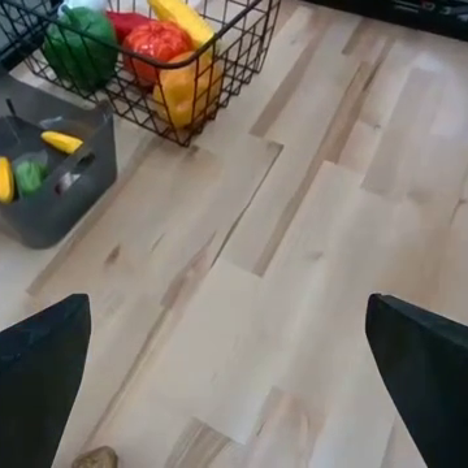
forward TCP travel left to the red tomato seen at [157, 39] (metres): 0.409
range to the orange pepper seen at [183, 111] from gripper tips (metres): 0.349
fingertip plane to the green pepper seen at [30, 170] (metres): 0.305
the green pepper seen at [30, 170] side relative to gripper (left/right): left
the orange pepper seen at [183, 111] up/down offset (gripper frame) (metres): up by 0.031
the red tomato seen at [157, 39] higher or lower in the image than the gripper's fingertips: higher
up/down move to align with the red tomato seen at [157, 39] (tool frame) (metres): up by 0.103
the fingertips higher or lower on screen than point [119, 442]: higher
